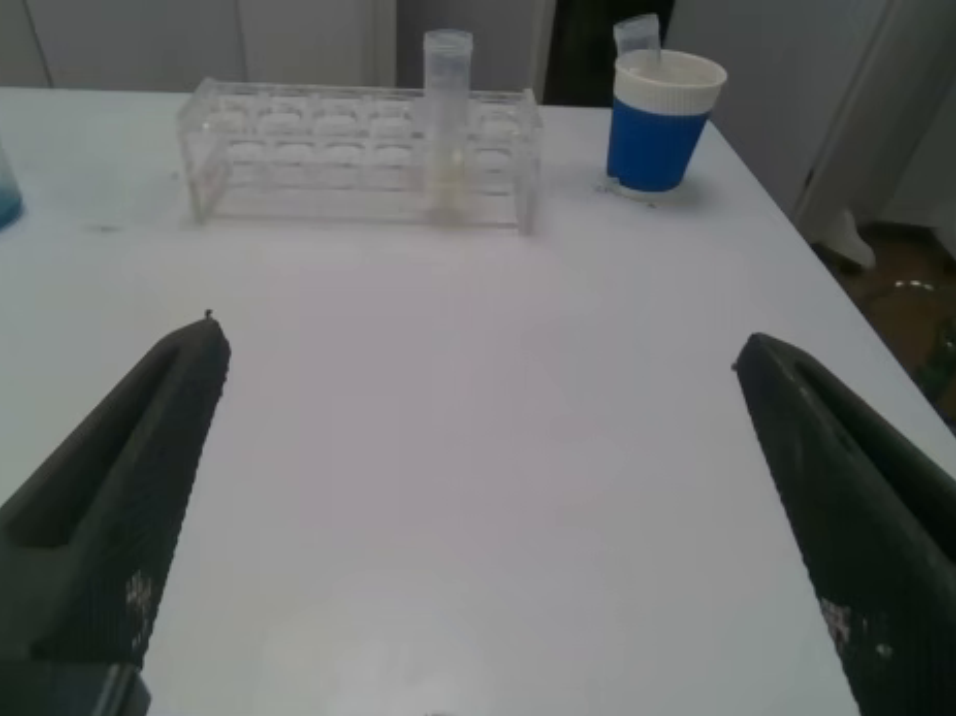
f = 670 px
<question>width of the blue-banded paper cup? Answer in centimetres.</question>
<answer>6.4</answer>
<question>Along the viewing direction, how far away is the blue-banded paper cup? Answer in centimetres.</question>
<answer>45.7</answer>
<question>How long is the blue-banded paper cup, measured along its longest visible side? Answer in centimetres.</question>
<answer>10.4</answer>
